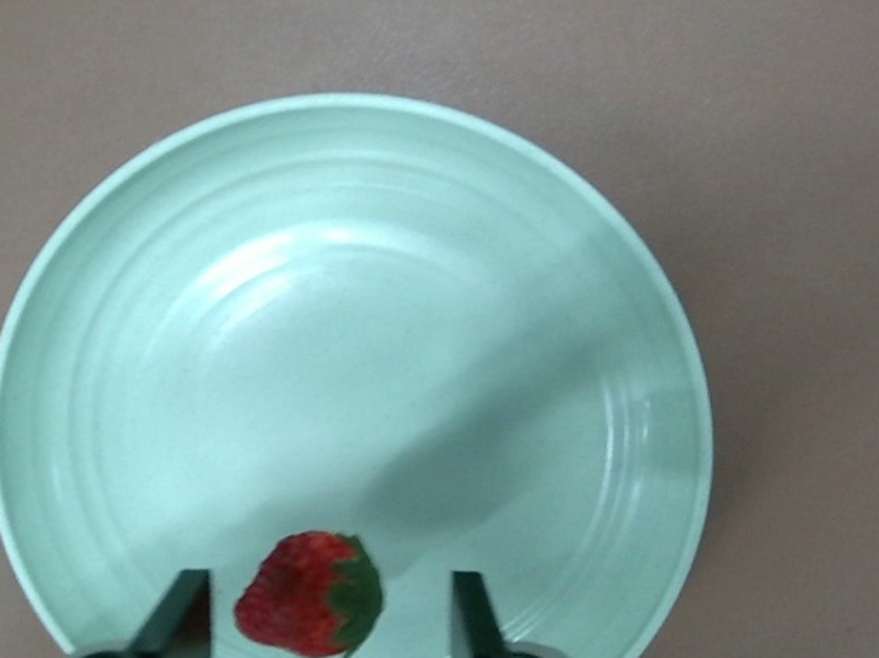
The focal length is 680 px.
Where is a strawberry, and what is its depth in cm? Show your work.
Location: (310, 603)
Edge pixels: (257, 574), (380, 612)
Size in the image = √((380 − 257)² + (612 − 574)²) = 129 px
Actual size ≈ 3.1 cm
Depth = focal length × actual size ÷ size in the image = 680 × 3.1 ÷ 129 = 16.3 cm
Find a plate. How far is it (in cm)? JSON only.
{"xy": [344, 311], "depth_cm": 19.7}
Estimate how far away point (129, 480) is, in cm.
20.5
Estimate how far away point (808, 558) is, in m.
0.208
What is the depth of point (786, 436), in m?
0.202
